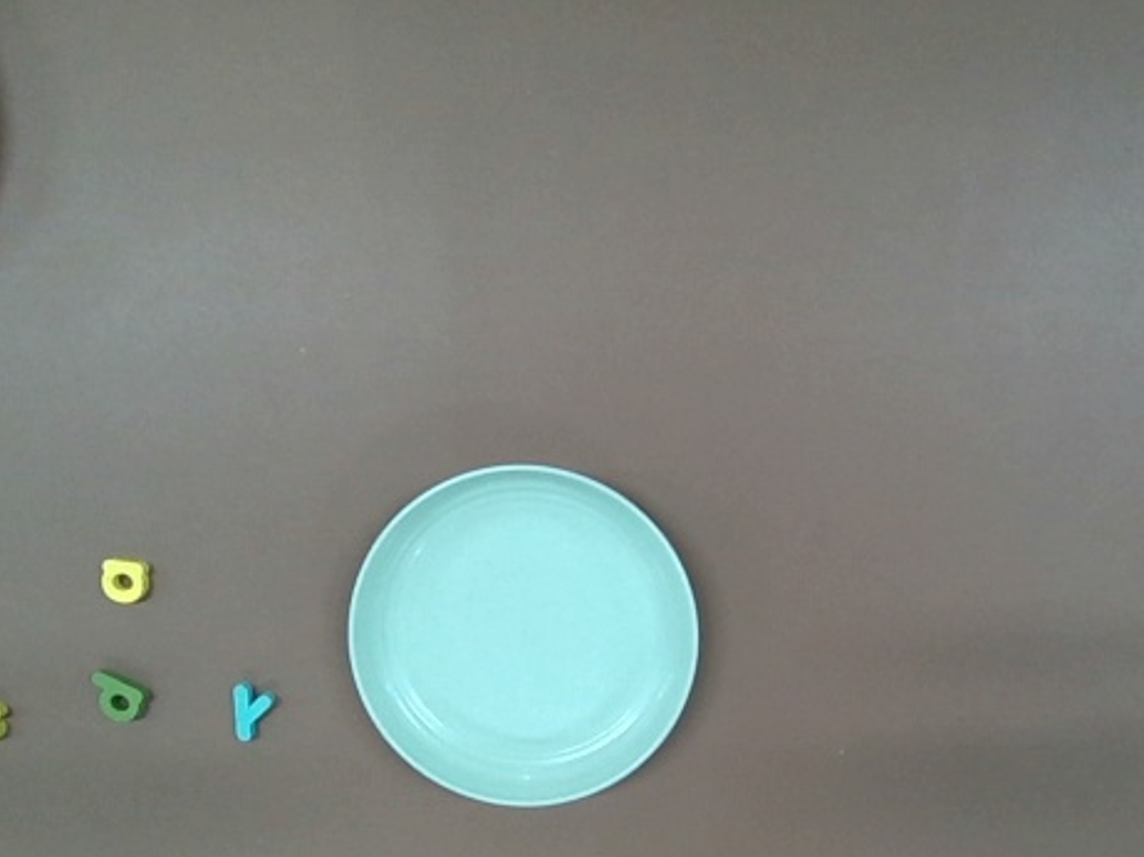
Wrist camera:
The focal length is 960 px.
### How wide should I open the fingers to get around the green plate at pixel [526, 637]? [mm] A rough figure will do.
200 millimeters

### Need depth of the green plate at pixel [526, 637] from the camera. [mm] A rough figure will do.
566 millimeters

